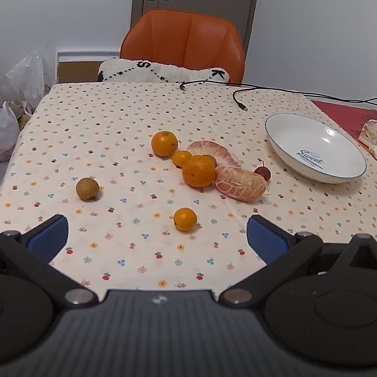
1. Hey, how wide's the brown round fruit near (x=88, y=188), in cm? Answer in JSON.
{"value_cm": 3.0}
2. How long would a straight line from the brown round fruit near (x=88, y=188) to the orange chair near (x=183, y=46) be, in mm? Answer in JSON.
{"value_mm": 880}
